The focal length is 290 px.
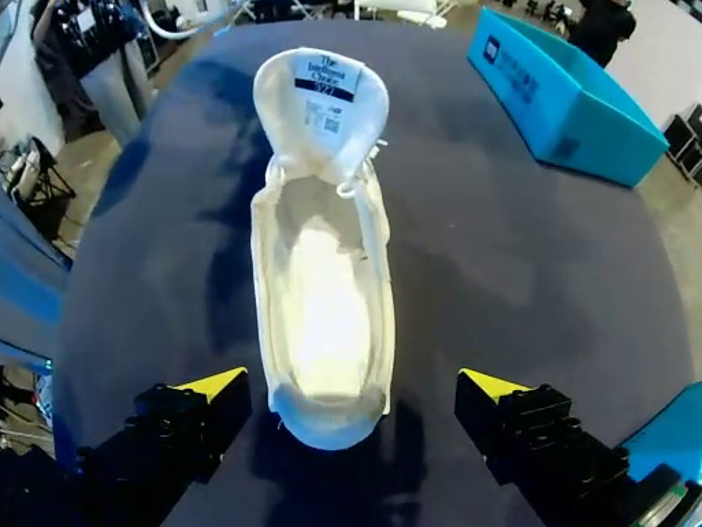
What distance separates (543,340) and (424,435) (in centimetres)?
15.0

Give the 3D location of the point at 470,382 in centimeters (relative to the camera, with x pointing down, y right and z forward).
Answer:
(4.5, 4.5, 9.7)

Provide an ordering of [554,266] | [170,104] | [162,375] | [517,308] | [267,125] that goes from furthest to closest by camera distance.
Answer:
[170,104], [554,266], [517,308], [162,375], [267,125]

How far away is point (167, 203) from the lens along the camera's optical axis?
0.928 ft

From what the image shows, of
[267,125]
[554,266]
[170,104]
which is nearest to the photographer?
[267,125]

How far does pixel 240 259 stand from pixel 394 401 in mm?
185

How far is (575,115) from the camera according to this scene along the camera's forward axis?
0.25 meters

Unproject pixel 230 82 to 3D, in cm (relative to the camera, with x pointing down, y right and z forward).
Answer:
(-32.1, -21.4, 40.5)

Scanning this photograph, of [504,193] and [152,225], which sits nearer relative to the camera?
[152,225]

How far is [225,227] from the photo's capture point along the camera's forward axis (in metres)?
0.27

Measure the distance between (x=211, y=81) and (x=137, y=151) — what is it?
198mm

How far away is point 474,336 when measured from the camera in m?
0.23

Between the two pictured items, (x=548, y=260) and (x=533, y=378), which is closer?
(x=533, y=378)

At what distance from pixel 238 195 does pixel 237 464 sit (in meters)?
0.26

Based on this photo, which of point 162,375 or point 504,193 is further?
point 504,193

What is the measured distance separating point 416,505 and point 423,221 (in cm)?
26.7

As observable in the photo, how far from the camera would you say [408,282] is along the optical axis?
0.25 metres

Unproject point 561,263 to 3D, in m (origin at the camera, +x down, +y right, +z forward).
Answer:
(-0.001, 0.244, 0.270)

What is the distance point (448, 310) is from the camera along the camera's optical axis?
24.3 centimetres

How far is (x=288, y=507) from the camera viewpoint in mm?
164

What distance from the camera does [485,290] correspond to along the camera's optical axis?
0.827 feet

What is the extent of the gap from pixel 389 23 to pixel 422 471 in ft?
3.03

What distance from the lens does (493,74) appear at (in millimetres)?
412
